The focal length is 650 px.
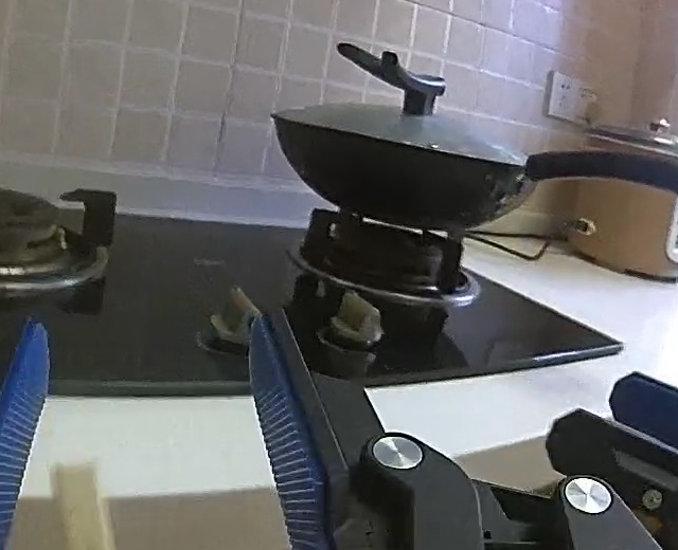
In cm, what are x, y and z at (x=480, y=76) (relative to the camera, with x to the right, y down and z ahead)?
(26.1, -33.3, 109.6)

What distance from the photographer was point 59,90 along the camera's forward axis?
29.05 inches

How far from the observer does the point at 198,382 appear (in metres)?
0.392

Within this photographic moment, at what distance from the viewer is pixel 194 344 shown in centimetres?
44.6

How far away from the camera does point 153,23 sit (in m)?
0.772

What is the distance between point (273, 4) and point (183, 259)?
1.410ft

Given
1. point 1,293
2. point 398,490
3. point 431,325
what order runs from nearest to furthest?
point 398,490
point 1,293
point 431,325

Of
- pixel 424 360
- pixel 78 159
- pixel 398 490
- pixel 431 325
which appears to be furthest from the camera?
pixel 78 159

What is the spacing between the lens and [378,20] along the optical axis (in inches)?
37.48

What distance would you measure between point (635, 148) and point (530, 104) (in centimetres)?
23.2

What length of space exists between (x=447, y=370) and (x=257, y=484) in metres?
0.228

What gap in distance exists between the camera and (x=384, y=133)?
0.604 meters

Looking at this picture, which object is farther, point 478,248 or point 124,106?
point 478,248

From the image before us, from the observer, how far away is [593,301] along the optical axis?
841mm

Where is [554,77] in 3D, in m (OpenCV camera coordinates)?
(0.442, -0.361, 1.200)

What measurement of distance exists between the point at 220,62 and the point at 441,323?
18.71 inches

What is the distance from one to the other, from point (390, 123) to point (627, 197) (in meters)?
0.626

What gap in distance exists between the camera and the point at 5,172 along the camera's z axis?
728 millimetres

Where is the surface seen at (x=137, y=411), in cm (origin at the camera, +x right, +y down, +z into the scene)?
(-10.8, 7.9, 34.6)

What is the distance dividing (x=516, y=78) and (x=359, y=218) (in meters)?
0.604

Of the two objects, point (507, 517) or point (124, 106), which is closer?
point (507, 517)

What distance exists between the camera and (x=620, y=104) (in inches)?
53.27

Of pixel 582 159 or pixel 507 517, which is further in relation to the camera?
pixel 582 159
